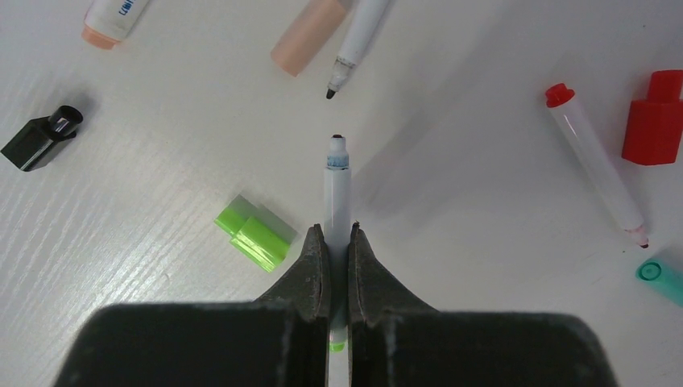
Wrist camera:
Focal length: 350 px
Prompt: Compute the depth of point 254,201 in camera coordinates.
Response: approx. 157 millimeters

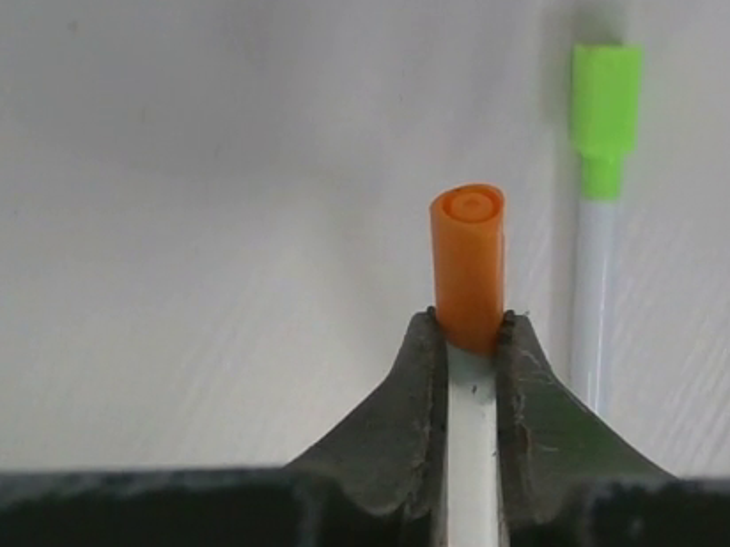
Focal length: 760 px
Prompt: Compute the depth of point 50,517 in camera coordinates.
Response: approx. 36 millimeters

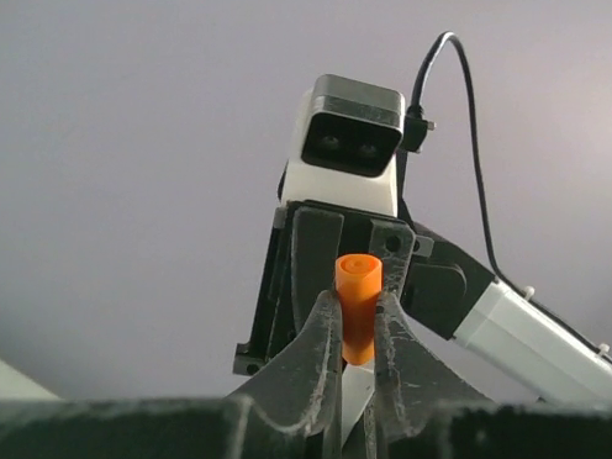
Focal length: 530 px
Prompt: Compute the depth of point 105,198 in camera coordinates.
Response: approx. 758 millimeters

